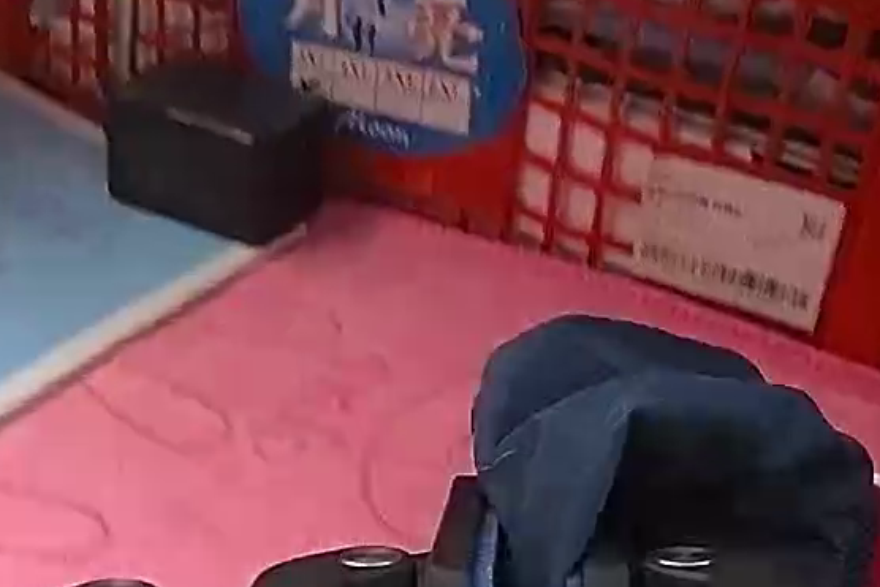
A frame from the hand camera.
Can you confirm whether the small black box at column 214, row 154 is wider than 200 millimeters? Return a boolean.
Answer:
False
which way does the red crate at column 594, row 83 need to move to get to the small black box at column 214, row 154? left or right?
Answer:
left
